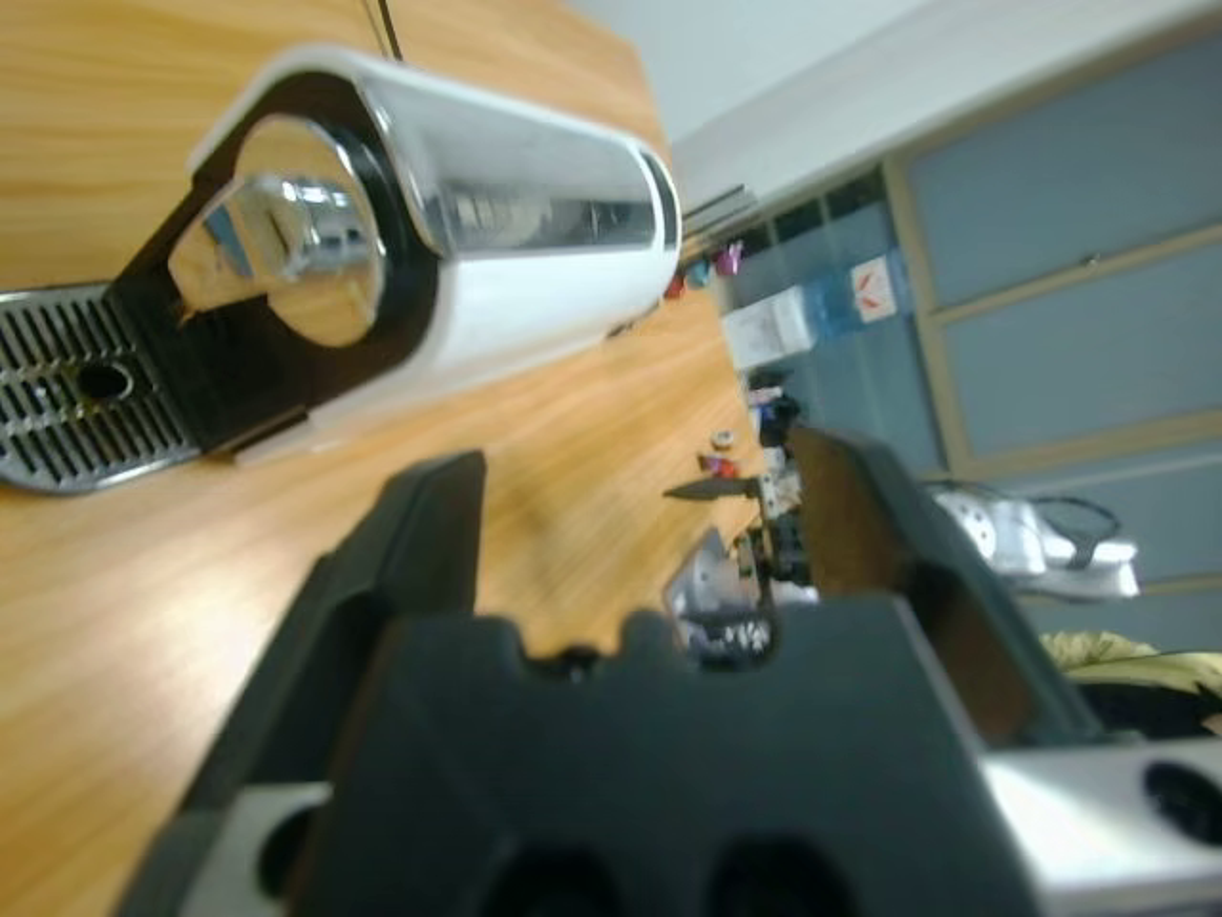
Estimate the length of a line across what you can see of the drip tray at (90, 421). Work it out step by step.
Real size ≈ 8.9 cm
Edges: (99, 285), (99, 486)
Apparent size = 486 − 285 = 201 px
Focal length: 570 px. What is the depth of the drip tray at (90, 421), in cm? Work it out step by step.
Depth = focal length × real size / apparent size = 570 × 8.9 / 201 = 25.2 cm
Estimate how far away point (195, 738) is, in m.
0.267
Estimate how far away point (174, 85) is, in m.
0.308
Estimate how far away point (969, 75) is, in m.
1.837
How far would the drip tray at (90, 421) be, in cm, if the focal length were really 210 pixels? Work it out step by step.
Depth = focal length × real size / apparent size = 210 × 8.9 / 201 = 9.3 cm
